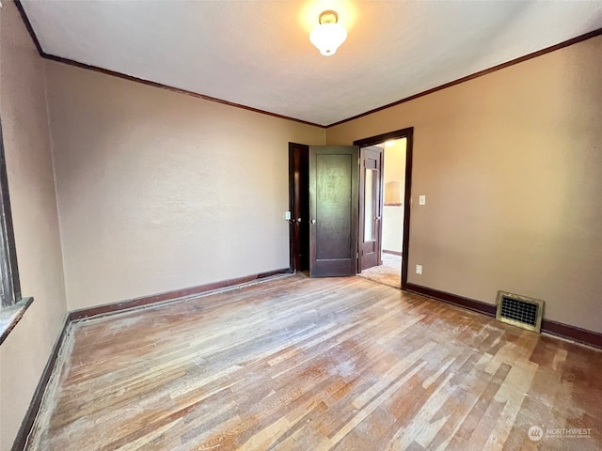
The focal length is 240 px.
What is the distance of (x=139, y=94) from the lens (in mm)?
2736

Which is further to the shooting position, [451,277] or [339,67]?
[451,277]

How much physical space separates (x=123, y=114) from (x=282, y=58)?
1.86 meters

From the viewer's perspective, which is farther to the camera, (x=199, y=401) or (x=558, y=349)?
(x=558, y=349)

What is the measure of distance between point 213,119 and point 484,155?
3.33 metres

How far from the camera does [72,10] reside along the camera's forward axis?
1.75 metres

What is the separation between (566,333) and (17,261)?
13.8 ft

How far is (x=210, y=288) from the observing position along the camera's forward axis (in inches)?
132

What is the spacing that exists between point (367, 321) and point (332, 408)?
1.17 meters

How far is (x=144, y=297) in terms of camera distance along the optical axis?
2871 millimetres

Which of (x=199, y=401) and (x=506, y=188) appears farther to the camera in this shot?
(x=506, y=188)

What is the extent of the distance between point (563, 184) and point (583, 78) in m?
0.90

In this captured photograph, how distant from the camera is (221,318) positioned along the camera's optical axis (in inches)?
103

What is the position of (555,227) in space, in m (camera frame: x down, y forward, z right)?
(0.02, 2.23, 2.37)

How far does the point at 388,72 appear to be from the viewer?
2.57 m

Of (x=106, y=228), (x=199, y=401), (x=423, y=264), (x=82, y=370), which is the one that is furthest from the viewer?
(x=423, y=264)

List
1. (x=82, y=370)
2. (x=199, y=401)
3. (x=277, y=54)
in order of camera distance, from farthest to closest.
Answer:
(x=277, y=54)
(x=82, y=370)
(x=199, y=401)

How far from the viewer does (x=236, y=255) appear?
360cm

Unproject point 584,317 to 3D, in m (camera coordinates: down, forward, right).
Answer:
(0.81, 2.12, 2.50)

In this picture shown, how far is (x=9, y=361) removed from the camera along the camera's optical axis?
117cm

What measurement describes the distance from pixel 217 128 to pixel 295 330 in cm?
278

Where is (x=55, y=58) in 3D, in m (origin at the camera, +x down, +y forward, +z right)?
(-1.60, 2.30, -2.35)

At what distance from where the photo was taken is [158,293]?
117 inches
